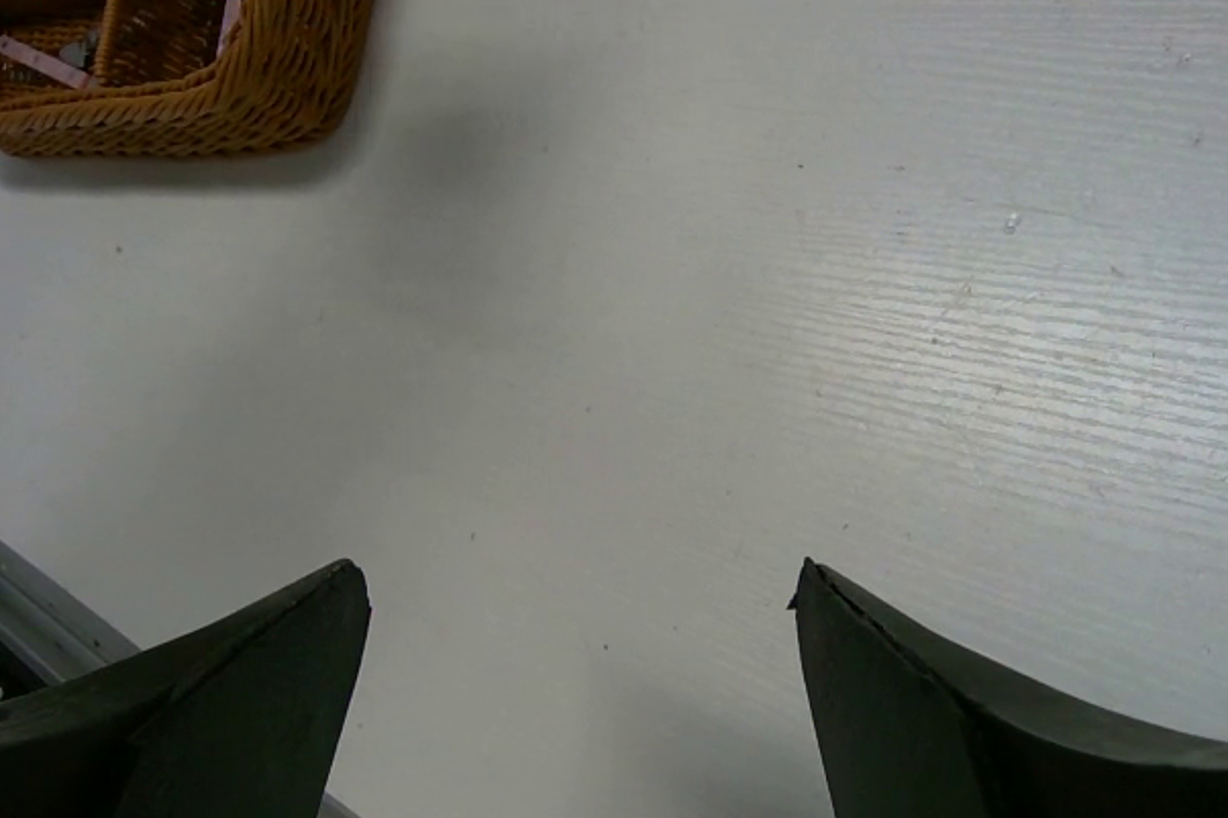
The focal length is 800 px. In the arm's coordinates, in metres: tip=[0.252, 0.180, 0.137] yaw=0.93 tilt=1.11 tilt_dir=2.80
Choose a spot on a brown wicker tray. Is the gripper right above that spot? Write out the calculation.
Brown wicker tray: at (276, 90)
Where the gripper would land: (794, 591)
Error right in the picture ≈ -0.214 m
Error up in the picture ≈ 0.222 m
Picture right, in the arm's axes = (cos(yaw), sin(yaw)) = (cos(0.93), sin(0.93)) = (0.598, 0.802)
Picture up, in the arm's axes = (-sin(yaw), cos(yaw)) = (-0.802, 0.598)
Move = error right × picture right + error up × picture up = -0.214 × (0.598, 0.802) + 0.222 × (-0.802, 0.598) = (-0.306, -0.039) m
New position = tip + move = (0.252, 0.180) + (-0.306, -0.039) = (-0.054, 0.141) m
Distance to move = √((-0.306)² + (-0.039)²) = 0.308 m
Lined up (within 0.02 m)? 0.308 ≥ 0.02, so no
